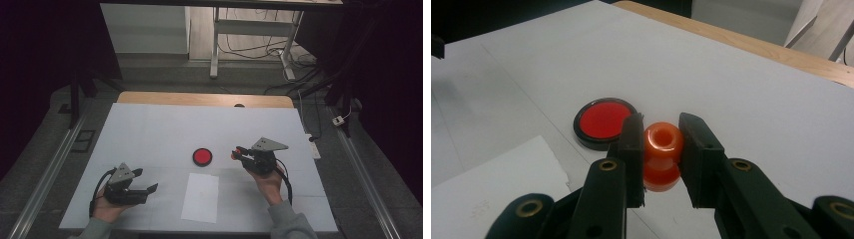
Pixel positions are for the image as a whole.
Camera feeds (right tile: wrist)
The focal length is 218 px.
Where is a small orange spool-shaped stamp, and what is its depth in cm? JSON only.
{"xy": [660, 154], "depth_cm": 8.8}
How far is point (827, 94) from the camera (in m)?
0.269
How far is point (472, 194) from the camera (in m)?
0.189
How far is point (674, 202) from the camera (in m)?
0.178
